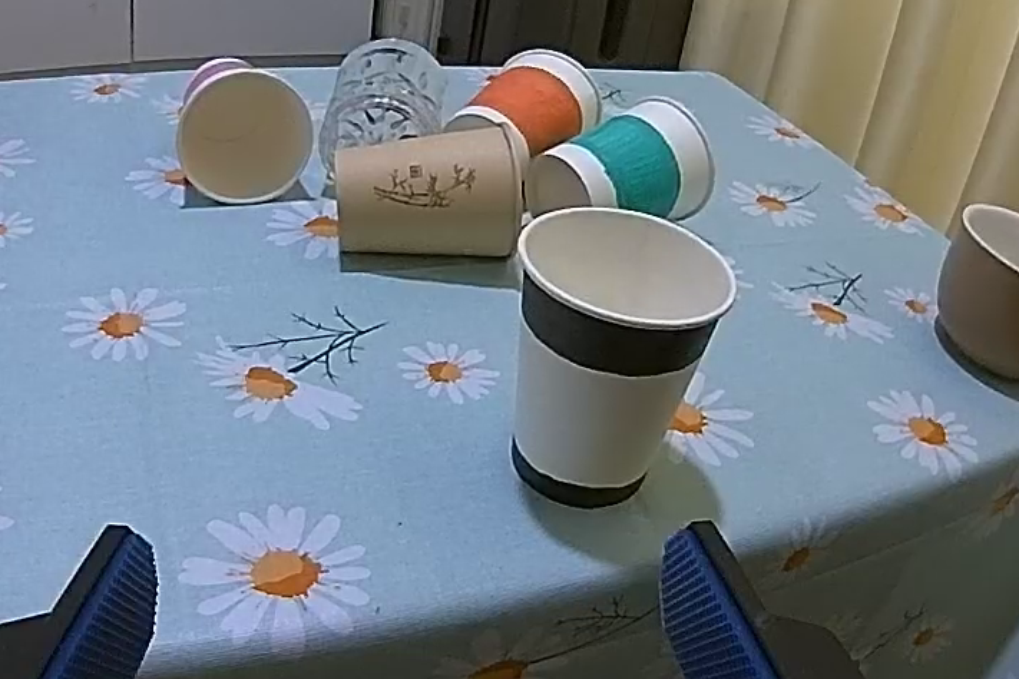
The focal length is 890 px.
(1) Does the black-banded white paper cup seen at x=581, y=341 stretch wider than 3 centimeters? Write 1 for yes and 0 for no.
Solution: 1
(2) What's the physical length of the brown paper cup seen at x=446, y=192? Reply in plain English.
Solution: 8.9 centimeters end to end.
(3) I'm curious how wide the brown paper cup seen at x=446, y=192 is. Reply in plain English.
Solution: Somewhere near 5.7 centimeters.
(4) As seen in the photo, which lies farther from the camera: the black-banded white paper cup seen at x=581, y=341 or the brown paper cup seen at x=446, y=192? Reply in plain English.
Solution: It's the brown paper cup.
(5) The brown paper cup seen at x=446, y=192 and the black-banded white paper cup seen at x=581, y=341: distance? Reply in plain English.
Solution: Somewhere around 16.6 centimeters.
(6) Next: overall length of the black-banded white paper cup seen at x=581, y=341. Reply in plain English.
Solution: Roughly 10.7 centimeters at its longest.
